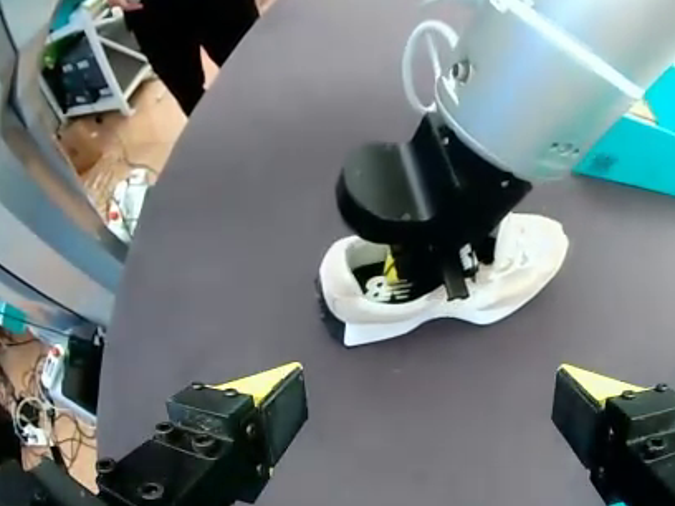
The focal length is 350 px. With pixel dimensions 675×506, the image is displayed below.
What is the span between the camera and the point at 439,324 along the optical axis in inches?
14.47

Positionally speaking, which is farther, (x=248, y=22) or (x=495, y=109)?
(x=248, y=22)

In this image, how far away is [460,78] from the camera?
5.81 inches

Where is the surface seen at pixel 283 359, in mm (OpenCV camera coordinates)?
(-63, 114, 367)

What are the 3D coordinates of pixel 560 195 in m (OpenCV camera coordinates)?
(0.319, -0.085, 0.426)

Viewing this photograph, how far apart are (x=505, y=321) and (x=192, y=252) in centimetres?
39.7

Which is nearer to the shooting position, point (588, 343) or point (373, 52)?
point (588, 343)

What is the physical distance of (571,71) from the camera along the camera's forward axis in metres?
0.103

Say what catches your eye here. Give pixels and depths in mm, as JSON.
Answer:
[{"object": "shoe", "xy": [517, 280], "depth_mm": 314}]

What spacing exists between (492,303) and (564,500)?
259 millimetres

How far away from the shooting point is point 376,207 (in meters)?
0.207

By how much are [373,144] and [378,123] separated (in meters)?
0.299

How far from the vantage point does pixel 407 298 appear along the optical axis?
1.105 feet

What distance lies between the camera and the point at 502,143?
0.481 ft

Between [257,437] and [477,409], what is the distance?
31.6 centimetres

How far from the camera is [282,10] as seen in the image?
2.298 feet

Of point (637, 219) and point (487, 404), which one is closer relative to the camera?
point (487, 404)

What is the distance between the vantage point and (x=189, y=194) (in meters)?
0.472
